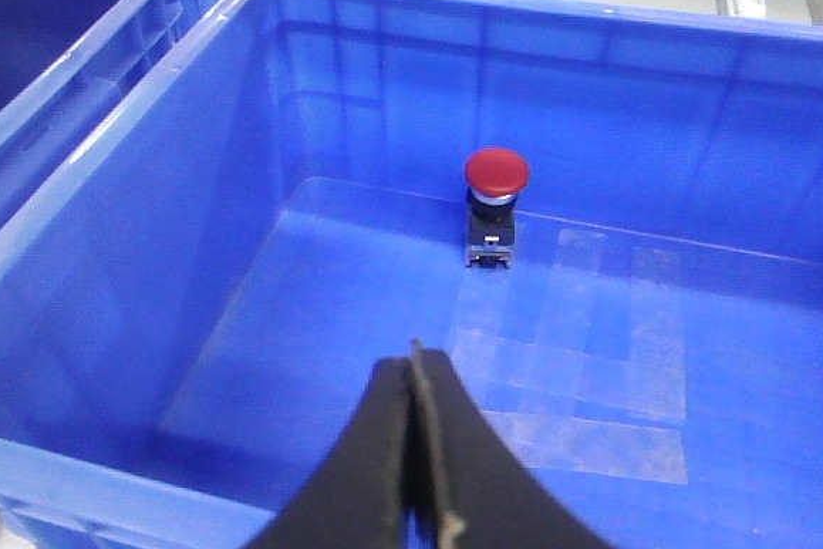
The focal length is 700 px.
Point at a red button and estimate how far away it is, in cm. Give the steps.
Pixel: (496, 171)
Edge pixels: (465, 172), (528, 172)
Apparent size = 528 - 465 = 63 px
Actual size ≈ 3.7 cm
Distance from the camera = focal length × actual size / apparent size = 700 × 3.7 / 63 = 41.1 cm
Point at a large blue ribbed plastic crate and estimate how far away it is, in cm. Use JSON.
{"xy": [60, 17], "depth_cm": 49.4}
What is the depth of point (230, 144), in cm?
41.2
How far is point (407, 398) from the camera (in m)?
0.10
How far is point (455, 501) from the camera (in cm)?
7.2
